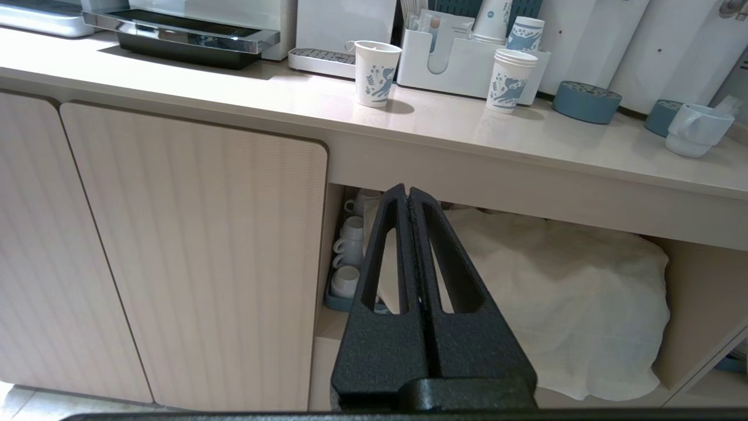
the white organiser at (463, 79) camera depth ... 736 mm.
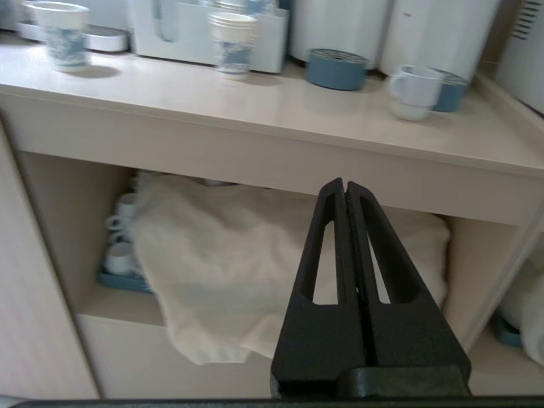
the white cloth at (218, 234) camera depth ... 799 mm.
